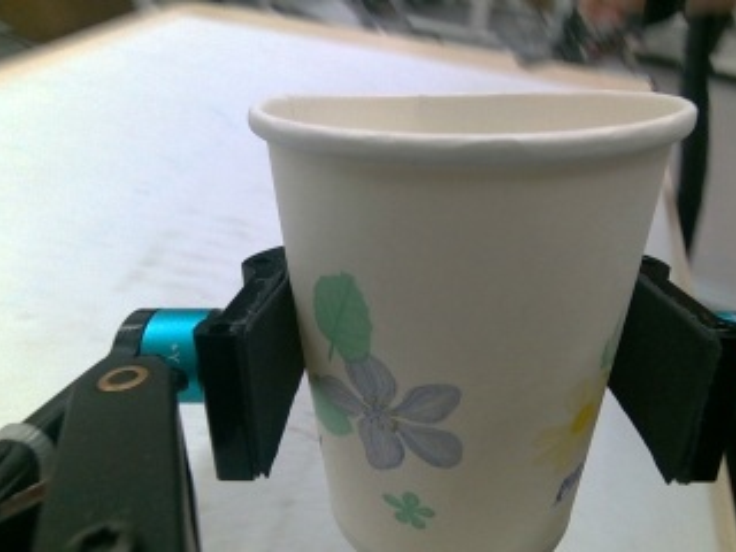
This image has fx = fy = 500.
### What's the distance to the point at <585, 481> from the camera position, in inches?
Approximately 7.0 inches.

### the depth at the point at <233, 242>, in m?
Approximately 0.273 metres.

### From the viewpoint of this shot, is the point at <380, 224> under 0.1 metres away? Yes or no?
Yes.

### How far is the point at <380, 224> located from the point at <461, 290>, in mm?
Approximately 13 millimetres.

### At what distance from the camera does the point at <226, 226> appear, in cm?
Approximately 28.3 centimetres.

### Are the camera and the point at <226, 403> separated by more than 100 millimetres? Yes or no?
No.

